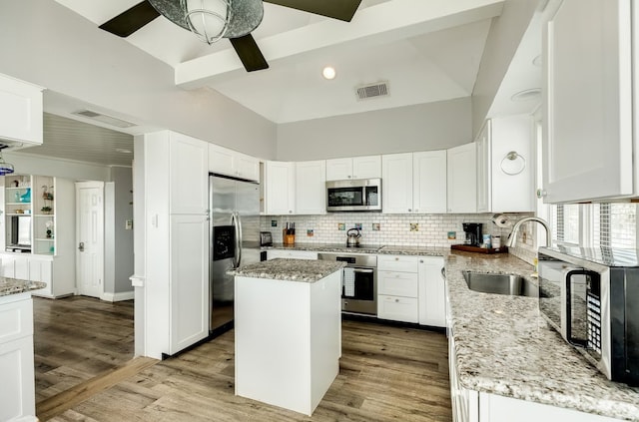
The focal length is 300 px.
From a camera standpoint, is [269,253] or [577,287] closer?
[577,287]

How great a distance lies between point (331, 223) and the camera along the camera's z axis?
184 inches

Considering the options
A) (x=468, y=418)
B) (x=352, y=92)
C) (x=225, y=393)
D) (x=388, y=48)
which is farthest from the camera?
(x=352, y=92)

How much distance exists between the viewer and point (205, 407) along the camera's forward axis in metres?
2.16

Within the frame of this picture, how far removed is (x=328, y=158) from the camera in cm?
456

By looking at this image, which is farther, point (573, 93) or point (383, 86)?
point (383, 86)

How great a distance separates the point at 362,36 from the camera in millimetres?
2148

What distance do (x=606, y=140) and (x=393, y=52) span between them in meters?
3.13

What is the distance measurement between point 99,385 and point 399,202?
11.8ft

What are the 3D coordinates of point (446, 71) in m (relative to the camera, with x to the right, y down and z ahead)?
(1.50, -1.64, 3.54)

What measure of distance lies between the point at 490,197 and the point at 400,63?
6.67 ft

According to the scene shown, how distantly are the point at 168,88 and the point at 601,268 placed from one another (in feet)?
10.8

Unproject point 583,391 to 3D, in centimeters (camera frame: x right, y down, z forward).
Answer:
(62, 43, 71)

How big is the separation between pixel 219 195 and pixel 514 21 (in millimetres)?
3000

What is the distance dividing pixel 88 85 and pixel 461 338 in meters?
2.82

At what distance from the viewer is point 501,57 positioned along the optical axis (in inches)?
75.8

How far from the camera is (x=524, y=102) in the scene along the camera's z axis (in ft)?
7.03

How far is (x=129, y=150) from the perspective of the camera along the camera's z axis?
448 centimetres

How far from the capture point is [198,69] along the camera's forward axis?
9.20 feet

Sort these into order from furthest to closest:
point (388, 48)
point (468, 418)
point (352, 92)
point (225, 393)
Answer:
point (352, 92)
point (388, 48)
point (225, 393)
point (468, 418)

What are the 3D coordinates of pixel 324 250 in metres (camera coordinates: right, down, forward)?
(0.07, 0.53, 3.98)

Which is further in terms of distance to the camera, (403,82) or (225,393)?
(403,82)

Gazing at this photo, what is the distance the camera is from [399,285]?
3.67m
